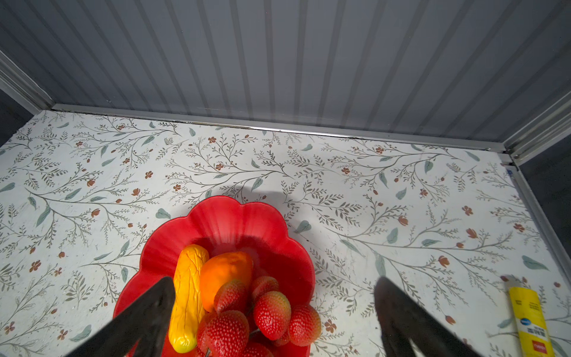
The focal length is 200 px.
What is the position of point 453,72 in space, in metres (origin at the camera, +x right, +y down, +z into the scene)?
(0.312, -0.165, 0.350)

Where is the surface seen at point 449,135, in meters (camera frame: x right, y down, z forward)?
(0.398, -0.081, 0.456)

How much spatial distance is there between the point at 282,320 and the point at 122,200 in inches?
14.45

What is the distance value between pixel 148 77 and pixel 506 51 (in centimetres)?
67.1

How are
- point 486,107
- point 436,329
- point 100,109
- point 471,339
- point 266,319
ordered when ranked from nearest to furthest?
point 436,329, point 266,319, point 471,339, point 486,107, point 100,109

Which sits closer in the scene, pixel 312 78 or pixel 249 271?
pixel 249 271

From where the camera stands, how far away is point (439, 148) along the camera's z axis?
421 millimetres

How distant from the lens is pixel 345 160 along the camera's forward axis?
16.38 inches

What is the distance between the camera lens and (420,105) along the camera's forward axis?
40.9 centimetres

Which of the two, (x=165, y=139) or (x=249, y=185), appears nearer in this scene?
(x=249, y=185)

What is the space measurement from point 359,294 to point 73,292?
435 millimetres

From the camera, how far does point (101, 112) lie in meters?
0.533

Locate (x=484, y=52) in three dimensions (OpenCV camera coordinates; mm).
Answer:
(334, -179, 319)

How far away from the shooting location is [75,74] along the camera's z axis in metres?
0.490

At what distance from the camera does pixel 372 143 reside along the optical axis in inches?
17.13

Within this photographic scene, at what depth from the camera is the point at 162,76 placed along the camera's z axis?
0.455 meters

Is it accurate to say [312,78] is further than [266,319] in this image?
Yes

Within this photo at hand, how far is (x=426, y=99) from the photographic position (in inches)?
15.60

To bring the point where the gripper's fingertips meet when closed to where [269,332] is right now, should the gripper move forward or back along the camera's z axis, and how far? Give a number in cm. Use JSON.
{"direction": "forward", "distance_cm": 10.1}

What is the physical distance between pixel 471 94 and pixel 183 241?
1.863 ft

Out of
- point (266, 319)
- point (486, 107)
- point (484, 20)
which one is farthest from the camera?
point (486, 107)

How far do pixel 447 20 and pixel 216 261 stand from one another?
46.0cm

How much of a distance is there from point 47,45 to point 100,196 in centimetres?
34.4

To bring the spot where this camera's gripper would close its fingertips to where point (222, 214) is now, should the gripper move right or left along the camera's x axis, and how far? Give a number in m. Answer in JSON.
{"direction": "left", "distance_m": 0.087}

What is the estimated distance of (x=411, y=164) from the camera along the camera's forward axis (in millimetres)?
404

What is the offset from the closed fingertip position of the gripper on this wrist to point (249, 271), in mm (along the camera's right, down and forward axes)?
(-33, 70, 169)

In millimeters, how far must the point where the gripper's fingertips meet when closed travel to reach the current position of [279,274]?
225
